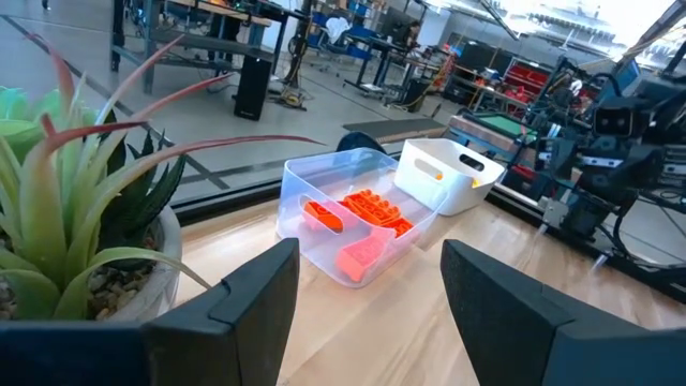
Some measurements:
Find: distance between gripper tips and the orange block near (x=358, y=256). Measure in cm.
22 cm
